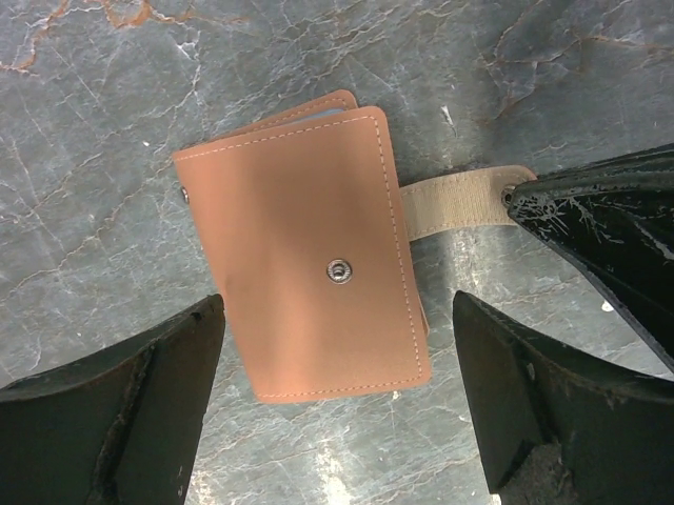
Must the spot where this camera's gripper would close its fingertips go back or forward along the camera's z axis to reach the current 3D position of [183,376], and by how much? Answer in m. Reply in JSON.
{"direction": "back", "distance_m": 0.039}

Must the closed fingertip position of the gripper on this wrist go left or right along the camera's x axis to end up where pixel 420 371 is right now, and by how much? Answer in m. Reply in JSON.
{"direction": "right", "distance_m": 0.032}

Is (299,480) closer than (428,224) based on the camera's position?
No

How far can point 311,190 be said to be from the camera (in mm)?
138

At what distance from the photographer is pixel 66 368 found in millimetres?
84

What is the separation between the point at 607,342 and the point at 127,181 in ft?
0.692

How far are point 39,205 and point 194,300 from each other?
74mm

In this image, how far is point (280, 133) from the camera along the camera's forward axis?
13.3 centimetres

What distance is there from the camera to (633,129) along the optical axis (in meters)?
0.152

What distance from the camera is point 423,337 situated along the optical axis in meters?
0.153

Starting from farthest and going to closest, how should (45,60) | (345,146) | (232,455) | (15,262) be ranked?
1. (232,455)
2. (15,262)
3. (45,60)
4. (345,146)

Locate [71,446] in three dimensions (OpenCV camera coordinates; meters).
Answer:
(-0.043, 0.031, 0.065)

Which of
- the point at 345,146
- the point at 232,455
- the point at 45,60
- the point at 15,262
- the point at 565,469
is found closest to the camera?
the point at 565,469

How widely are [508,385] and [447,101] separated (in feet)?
0.337

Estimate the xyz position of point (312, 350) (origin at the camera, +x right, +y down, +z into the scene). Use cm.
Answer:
(-1.2, 3.7, 15.9)

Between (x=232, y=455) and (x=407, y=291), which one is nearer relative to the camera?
(x=407, y=291)

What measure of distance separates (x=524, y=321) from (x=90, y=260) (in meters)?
0.186

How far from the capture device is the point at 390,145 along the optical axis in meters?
0.132

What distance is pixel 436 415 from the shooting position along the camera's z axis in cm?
18.7

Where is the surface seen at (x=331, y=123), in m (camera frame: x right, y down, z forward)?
(-0.004, -0.041, 0.131)

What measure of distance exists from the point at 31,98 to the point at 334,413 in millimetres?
180

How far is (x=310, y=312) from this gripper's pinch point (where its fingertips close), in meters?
0.011

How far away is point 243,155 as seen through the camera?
0.450 feet

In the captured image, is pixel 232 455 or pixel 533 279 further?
pixel 232 455

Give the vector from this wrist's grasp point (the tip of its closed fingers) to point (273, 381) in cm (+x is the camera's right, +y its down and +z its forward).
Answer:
(-2.6, 3.2, 1.7)

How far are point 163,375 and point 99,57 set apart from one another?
126 mm

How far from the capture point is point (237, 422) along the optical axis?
0.631 feet
